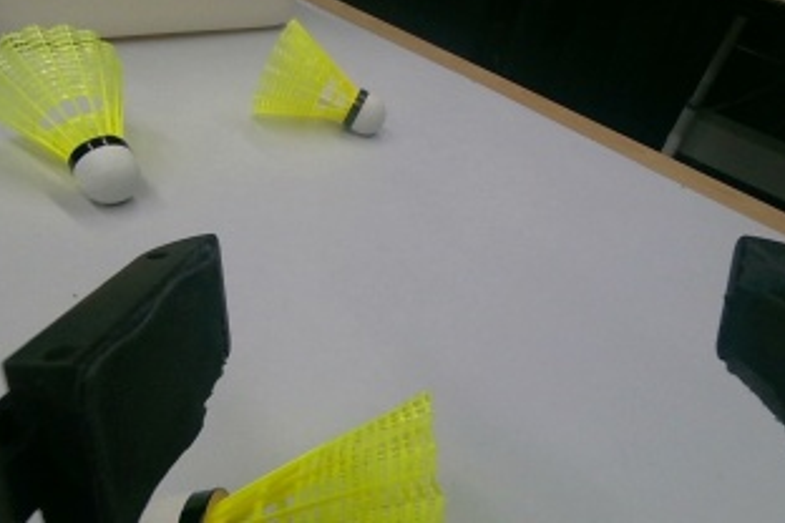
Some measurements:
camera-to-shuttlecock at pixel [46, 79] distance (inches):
9.7
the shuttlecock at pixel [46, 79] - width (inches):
2.8
